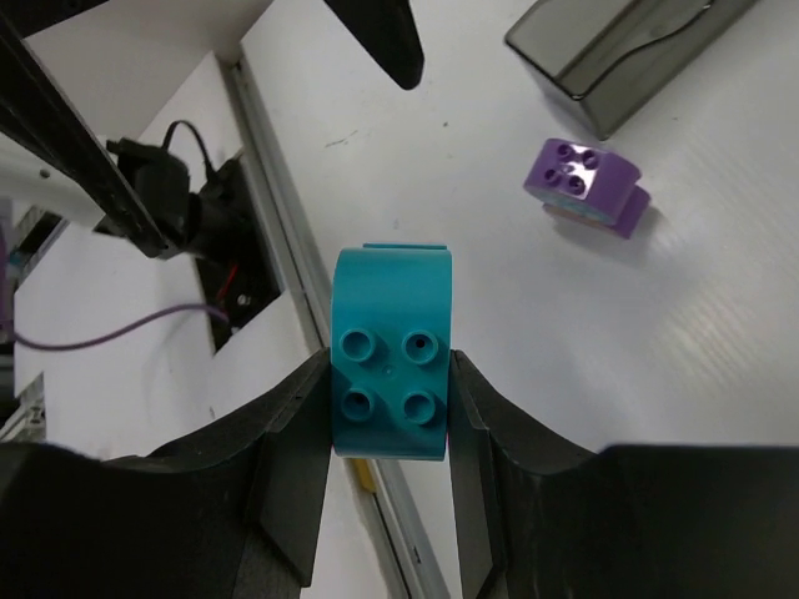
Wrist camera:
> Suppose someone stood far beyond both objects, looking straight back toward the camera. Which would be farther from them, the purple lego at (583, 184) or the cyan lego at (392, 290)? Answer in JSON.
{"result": "the cyan lego"}
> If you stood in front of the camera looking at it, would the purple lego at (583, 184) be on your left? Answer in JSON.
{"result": "yes"}
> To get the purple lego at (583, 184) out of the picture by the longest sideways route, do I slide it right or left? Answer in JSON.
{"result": "left"}
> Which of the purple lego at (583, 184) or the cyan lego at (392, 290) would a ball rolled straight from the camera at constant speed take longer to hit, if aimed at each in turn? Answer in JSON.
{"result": "the purple lego"}
